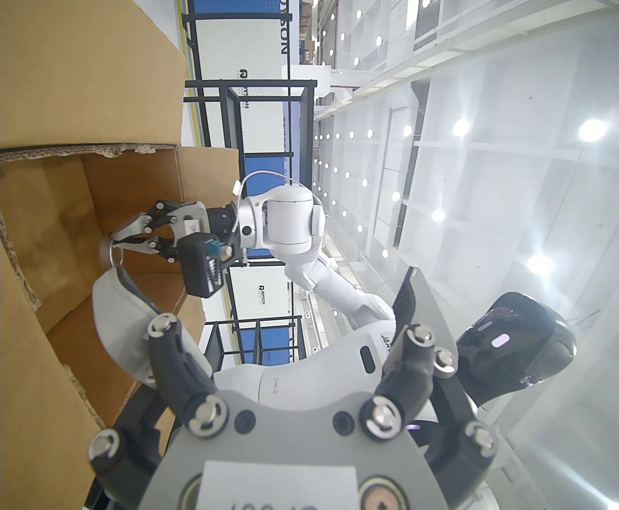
1. Let me know whether point (501, 367) is farther from the camera than 1.2 metres. Reply YES or NO.
NO
2. Is point (178, 198) at less than 0.2 metres from the camera? Reply YES or NO.
NO
3. Which has more distance from the camera: point (382, 341) or point (425, 139)?
Point (425, 139)
4. From this vantage point, how far off is point (264, 182)?
Roughly 3.06 metres
5. Judging from the image, how far is point (264, 182) from point (287, 74)?
Roughly 1.26 metres
